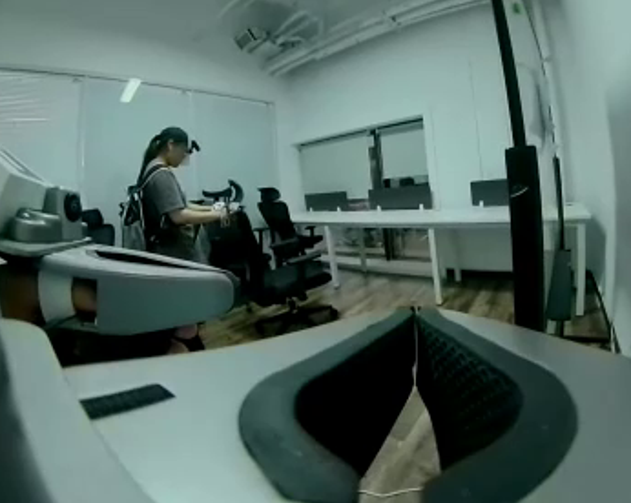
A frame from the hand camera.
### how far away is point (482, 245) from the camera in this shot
2.34 m.

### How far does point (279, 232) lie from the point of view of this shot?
3.37 m.

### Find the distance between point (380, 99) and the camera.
2.78 m.

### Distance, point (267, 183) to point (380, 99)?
1.90 m.

